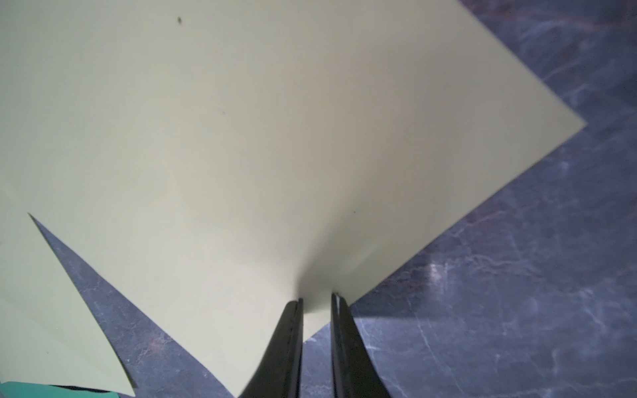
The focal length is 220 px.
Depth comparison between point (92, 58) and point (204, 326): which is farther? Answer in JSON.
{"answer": "point (204, 326)"}
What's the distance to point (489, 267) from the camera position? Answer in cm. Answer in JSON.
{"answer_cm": 7.8}
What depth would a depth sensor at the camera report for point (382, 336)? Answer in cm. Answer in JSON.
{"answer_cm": 9.7}
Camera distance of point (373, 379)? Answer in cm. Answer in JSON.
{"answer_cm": 6.1}
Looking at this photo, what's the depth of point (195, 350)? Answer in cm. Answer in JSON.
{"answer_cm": 13.2}
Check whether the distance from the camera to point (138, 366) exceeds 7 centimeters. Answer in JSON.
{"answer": true}
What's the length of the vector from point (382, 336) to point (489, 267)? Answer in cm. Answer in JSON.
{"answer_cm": 5.1}
